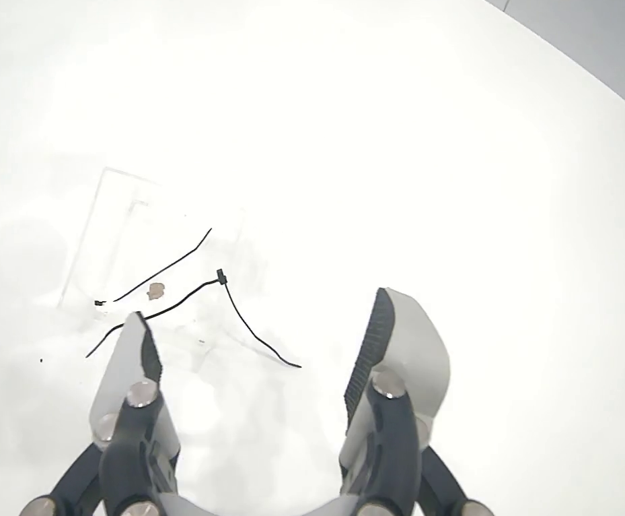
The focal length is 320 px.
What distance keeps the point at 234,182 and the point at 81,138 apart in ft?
0.401

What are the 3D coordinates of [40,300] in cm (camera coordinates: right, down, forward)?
(-19.4, 3.0, 20.5)

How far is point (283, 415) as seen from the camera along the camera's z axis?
0.223 meters

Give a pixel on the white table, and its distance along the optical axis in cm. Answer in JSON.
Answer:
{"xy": [455, 138], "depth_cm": 29.0}

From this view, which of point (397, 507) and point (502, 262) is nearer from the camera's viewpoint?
point (397, 507)

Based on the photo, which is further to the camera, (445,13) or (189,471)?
(445,13)

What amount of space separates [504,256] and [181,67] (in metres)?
0.299

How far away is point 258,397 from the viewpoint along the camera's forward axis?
222 millimetres

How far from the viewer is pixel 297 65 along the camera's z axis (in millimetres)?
280

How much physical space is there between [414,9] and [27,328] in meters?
0.413

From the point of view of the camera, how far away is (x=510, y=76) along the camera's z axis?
31.1 cm

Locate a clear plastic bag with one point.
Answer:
(119,219)

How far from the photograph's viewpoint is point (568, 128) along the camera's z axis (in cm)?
31.0

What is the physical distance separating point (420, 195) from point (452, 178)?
3.2cm

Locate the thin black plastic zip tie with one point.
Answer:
[219, 279]

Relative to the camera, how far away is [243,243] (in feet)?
0.790

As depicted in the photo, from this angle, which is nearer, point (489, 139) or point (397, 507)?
point (397, 507)

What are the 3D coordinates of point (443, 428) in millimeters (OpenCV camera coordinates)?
(97, 128, 241)

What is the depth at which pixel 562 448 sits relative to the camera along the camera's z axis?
0.829ft

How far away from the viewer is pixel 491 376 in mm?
255
